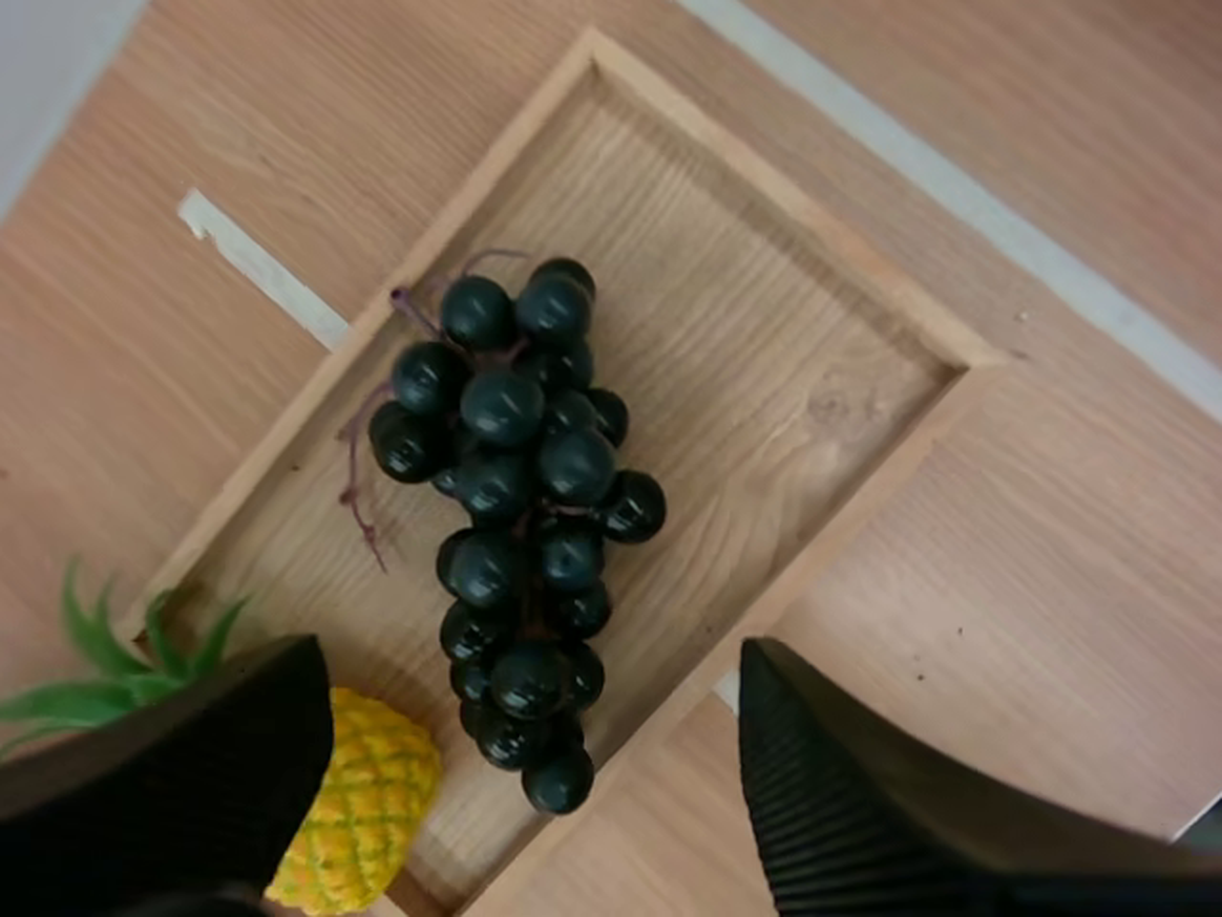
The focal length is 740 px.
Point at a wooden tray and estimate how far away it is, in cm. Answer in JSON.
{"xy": [787, 373], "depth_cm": 22.8}
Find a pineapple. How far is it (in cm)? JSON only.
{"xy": [346, 854], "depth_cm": 19.7}
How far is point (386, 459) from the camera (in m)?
0.212
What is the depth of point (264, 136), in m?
0.260
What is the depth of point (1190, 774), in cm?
21.9
